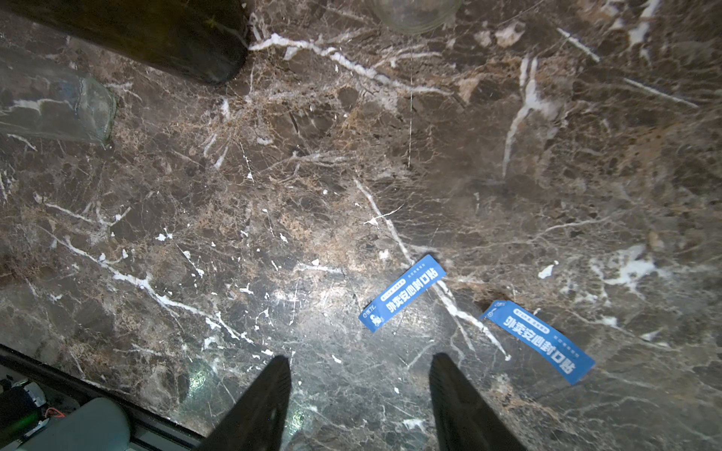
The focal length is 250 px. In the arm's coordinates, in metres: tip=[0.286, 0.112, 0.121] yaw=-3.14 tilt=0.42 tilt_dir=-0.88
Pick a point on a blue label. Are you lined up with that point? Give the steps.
Blue label: pixel (425, 273)
Going straight down, the gripper lands at: (399, 272)
Offset right in the image ≈ 0.019 m
Offset up in the image ≈ 0.001 m
Image right, in the arm's axes = (cos(yaw), sin(yaw)) = (cos(-3.14), sin(-3.14)) = (-1.000, -0.002)
Image up, in the arm's axes = (-sin(yaw), cos(yaw)) = (0.002, -1.000)
Move = offset right × image right + offset up × image up = 0.019 × (-1.000, -0.002) + 0.001 × (0.002, -1.000) = (-0.019, -0.001) m
Goal = tip + move = (0.286, 0.112) + (-0.019, -0.001) = (0.267, 0.111) m
Distance to move = √((-0.019)² + (-0.001)²) = 0.019 m
Lined up (within 0.02 m)? 0.019 < 0.02, so yes
